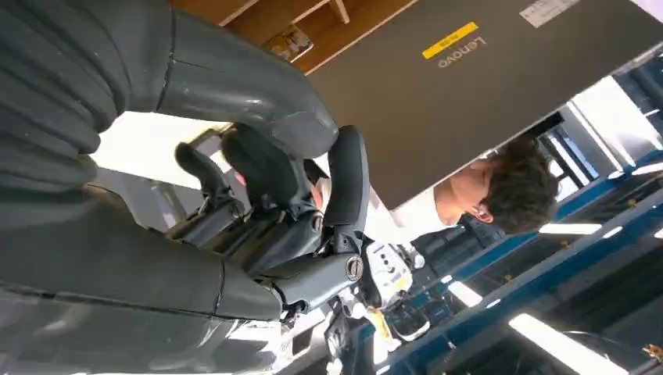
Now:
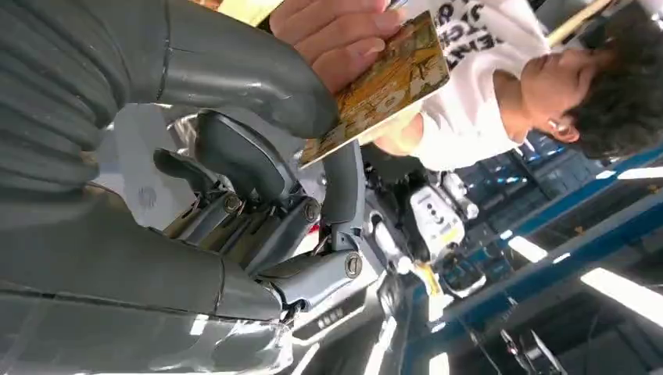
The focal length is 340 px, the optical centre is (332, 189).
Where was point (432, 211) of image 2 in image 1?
[385, 261]
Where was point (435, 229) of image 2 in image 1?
[387, 277]
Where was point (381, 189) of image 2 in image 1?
hidden
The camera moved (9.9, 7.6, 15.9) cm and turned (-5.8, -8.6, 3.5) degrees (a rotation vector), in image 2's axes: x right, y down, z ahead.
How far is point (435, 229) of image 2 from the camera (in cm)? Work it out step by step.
Match in image 1: (387, 277)
Lens distortion: small
With the camera's turn undone = (387, 277) rotated by (5.8, 8.6, -3.5) degrees = (444, 238)
Disparity in x = 444 - 435 = 9 px, too small to triangulate
Estimated depth: about 177.7 cm
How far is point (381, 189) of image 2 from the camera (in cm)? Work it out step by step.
Match in image 1: hidden, so can't triangulate
Estimated depth: about 189.6 cm
